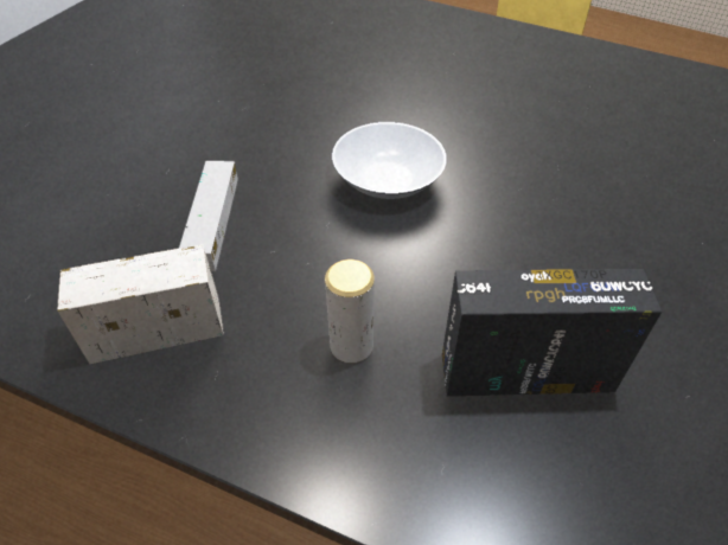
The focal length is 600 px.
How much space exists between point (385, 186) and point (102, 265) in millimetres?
430

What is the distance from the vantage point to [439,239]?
34.56 inches

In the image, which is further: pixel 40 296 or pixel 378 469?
pixel 40 296

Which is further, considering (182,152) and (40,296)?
(182,152)

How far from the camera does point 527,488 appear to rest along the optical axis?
0.632 meters

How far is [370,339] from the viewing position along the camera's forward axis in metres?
0.719

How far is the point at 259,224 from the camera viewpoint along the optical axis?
2.952ft

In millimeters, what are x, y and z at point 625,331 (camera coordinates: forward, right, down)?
(613, 272, 61)

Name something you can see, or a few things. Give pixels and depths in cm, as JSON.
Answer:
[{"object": "can", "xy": [350, 309], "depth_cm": 65.6}, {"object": "box", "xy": [546, 331], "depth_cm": 61.1}]

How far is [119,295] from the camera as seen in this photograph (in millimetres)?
677

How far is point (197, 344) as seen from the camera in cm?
75.9

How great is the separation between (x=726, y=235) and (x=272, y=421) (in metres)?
0.717

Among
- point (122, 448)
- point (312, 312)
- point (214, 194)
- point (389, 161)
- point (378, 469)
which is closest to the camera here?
point (378, 469)

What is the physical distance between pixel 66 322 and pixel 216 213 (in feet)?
0.833

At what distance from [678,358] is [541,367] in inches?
8.36

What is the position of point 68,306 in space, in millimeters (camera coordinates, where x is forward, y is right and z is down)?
(668, -313, 36)

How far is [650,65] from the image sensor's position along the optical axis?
1216mm

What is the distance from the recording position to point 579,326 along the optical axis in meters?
0.606
